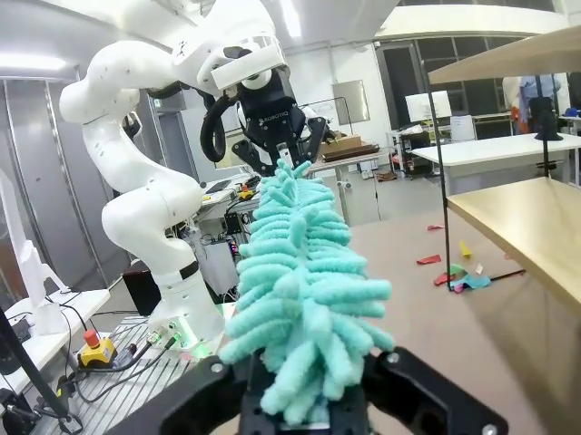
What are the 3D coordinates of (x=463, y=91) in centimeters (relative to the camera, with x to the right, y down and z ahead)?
(356.3, -277.8, 565.1)

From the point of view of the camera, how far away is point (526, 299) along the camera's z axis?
402 mm

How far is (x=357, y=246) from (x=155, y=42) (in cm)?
374.8

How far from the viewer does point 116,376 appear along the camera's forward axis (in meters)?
0.66

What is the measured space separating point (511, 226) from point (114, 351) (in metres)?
0.91

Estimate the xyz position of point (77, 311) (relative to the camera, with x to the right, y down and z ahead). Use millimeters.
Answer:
(-631, 251, 807)

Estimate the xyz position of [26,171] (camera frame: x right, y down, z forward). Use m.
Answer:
(-2.676, -0.565, 2.522)

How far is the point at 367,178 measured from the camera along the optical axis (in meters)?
5.44

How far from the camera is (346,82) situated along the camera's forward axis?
18.236 feet

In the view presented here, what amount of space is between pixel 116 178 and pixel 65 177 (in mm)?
3337

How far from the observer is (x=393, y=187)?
4566mm

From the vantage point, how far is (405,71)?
575.8cm

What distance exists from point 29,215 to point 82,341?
2779mm

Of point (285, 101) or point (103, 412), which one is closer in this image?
point (285, 101)

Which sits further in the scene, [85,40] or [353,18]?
[353,18]

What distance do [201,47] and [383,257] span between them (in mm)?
530

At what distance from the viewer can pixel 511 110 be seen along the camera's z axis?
4.27 meters

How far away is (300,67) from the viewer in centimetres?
536.1

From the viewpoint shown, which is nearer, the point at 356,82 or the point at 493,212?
the point at 493,212

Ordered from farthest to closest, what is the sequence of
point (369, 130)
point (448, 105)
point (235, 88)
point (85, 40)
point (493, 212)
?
1. point (369, 130)
2. point (448, 105)
3. point (85, 40)
4. point (235, 88)
5. point (493, 212)

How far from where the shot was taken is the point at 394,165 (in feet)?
17.96

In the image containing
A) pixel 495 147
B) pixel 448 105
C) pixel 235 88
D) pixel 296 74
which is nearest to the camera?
pixel 235 88

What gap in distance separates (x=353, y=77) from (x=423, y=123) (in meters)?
1.71
